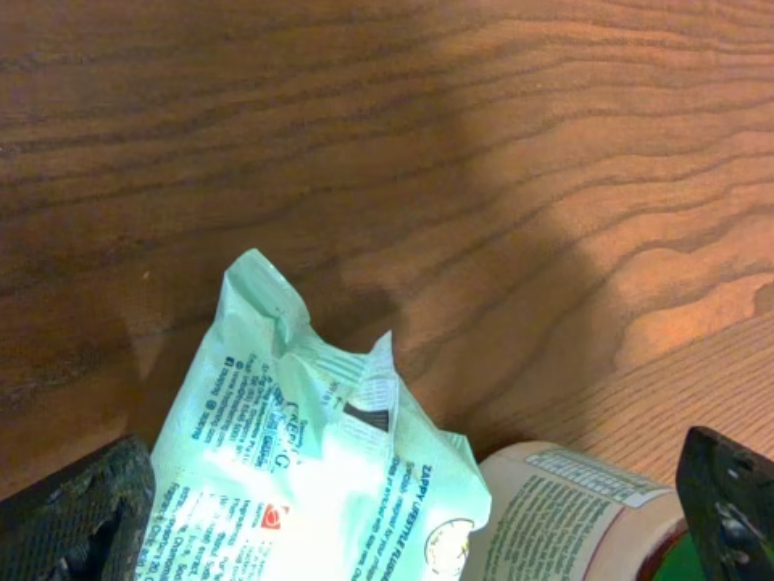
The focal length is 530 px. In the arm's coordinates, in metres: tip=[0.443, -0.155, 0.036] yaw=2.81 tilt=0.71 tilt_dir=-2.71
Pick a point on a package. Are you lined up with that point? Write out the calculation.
Package: at (318, 486)
Spot straight below the gripper: (377, 466)
Offset right in the image ≈ -0.010 m
Offset up in the image ≈ -0.004 m
Image right, in the arm's axes = (cos(yaw), sin(yaw)) = (cos(2.81), sin(2.81)) = (-0.946, 0.326)
Image up, in the arm's axes = (-sin(yaw), cos(yaw)) = (-0.326, -0.946)
Move = offset right × image right + offset up × image up = -0.010 × (-0.946, 0.326) + (-0.004) × (-0.326, -0.946) = (0.011, 0.001) m
Goal = tip + move = (0.443, -0.155) + (0.011, 0.001) = (0.454, -0.154) m
Length of the move = √(0.011² + 0.001²) = 0.011 m
Lined up (within 0.02 m)? 0.011 < 0.02, so yes
